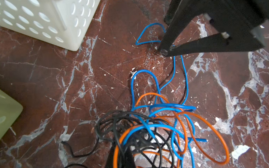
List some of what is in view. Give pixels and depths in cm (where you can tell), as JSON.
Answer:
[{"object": "cables", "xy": [153, 135]}, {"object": "white basket", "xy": [26, 8], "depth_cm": 8.7}]

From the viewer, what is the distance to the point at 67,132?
0.400 ft

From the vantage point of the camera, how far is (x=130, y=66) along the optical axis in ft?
0.521

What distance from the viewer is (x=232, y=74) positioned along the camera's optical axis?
19.0 cm

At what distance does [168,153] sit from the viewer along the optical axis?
0.457 ft

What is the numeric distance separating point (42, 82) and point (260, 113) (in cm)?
28.8

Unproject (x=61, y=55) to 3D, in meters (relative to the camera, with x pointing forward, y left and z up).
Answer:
(0.142, 0.094, 0.035)

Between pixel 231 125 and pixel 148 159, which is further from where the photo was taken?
pixel 231 125

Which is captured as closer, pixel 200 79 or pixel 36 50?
pixel 36 50

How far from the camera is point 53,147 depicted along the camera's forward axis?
115 mm

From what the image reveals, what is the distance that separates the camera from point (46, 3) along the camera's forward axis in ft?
0.252

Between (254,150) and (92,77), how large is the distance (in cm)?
22.2

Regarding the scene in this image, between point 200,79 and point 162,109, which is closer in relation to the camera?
point 162,109

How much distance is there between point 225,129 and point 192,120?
4.5 cm

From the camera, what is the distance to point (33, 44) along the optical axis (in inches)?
5.40

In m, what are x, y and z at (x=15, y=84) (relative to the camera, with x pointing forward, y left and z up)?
(0.121, 0.138, -0.001)

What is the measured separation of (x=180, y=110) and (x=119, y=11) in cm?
15.5

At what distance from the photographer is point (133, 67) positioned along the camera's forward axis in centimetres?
15.9
